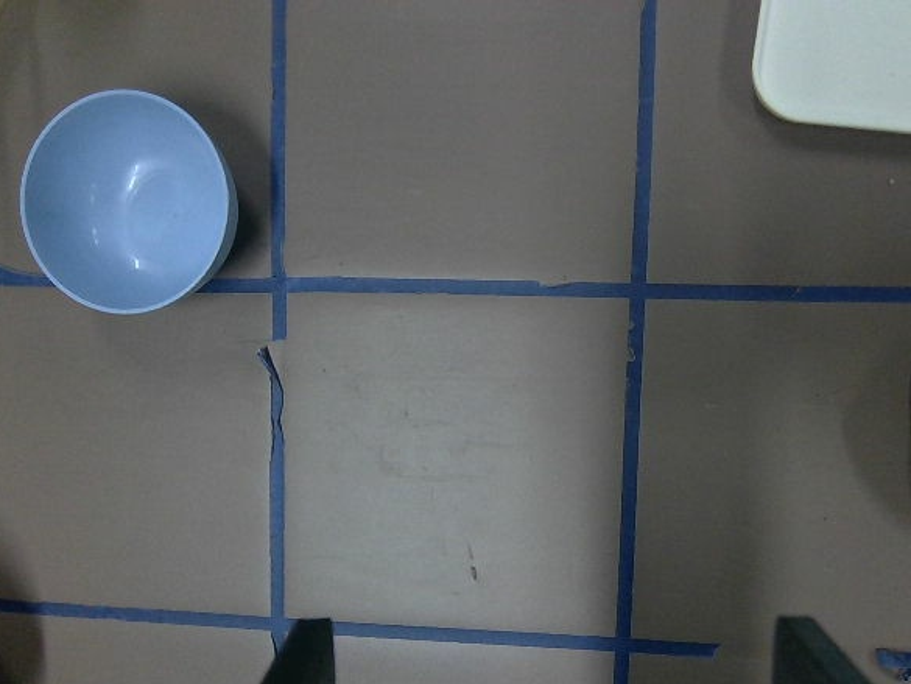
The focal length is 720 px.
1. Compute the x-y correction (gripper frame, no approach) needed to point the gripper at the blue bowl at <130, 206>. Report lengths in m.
left 0.26, then up 0.13
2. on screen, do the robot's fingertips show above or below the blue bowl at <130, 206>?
below
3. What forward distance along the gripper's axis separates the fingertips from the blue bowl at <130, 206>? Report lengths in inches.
13
